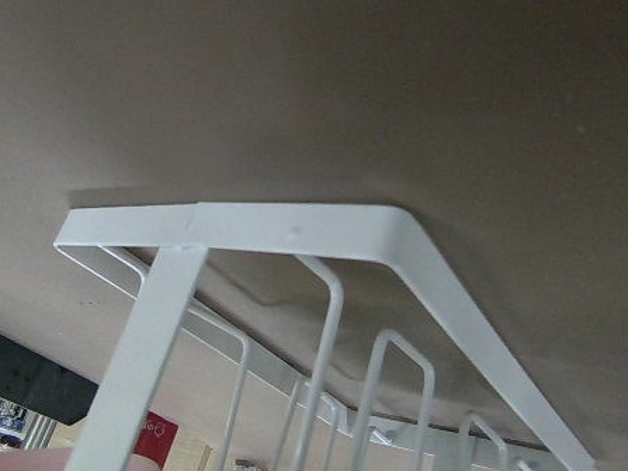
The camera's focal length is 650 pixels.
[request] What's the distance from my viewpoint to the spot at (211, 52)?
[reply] Roughly 122 mm.
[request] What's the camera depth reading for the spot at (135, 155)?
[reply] Somewhere near 170 mm.
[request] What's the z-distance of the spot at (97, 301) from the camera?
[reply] About 335 mm.
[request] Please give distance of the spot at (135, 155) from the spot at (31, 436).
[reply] Close to 640 mm.
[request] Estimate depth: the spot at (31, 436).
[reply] About 704 mm.
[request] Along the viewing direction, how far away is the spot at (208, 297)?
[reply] Close to 268 mm.
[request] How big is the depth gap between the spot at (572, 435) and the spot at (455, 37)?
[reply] I'd say 180 mm.
